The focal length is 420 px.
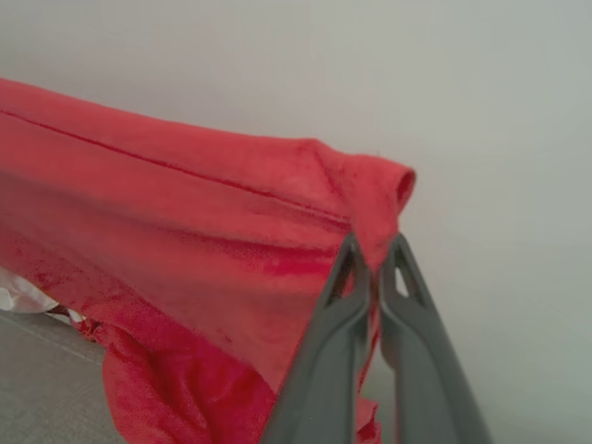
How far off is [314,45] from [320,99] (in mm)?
29

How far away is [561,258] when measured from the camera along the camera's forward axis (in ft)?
0.764

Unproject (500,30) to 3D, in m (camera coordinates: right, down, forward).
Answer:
(0.093, -0.089, 0.180)

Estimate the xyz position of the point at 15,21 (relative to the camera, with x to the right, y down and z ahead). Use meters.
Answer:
(-0.174, -0.126, 0.289)

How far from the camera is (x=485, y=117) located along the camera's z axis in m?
0.205

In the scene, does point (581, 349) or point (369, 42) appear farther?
point (581, 349)

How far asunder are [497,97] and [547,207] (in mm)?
72

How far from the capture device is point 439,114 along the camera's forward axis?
21.4 centimetres

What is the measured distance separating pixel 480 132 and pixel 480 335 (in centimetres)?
16.0

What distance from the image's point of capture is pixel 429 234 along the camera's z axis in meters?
0.260

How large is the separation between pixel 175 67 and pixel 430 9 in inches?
5.96

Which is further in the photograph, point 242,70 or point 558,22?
point 242,70

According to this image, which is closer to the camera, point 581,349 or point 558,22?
point 558,22

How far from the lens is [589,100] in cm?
18.0

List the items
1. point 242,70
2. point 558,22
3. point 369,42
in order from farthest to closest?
point 242,70 → point 369,42 → point 558,22

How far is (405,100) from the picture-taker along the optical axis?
0.217 metres

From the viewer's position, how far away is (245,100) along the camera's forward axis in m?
0.256

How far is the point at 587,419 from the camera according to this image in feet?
0.999

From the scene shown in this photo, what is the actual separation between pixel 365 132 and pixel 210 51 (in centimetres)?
9.8

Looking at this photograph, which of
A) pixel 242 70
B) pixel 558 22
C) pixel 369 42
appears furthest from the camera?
pixel 242 70

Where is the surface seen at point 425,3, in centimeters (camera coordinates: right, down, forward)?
(6.0, -10.2, 18.6)

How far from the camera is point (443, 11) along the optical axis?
0.185m

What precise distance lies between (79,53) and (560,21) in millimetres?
275
